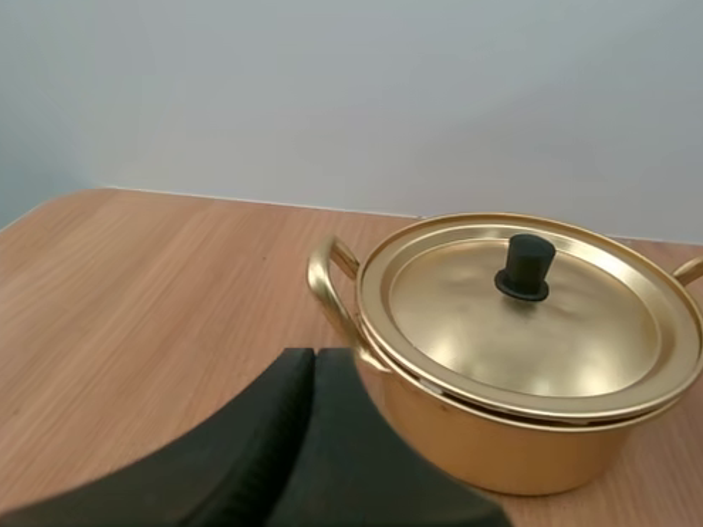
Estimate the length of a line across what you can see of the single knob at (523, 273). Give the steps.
Physical size ~ 3.1 cm
Endpoints: (519, 298), (532, 234)
Size in pixels = sqrt((532 - 519)**2 + (298 - 234)**2) = 65 px
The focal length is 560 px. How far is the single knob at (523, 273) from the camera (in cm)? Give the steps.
Depth = focal length * physical size / size in pixels = 560 * 3.1 / 65 = 26.7 cm
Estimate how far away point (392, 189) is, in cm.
49.3
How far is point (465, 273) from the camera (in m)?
0.283
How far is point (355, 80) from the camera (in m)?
0.449
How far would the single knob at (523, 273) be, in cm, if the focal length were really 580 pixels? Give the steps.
Depth = focal length * physical size / size in pixels = 580 * 3.1 / 65 = 27.7 cm
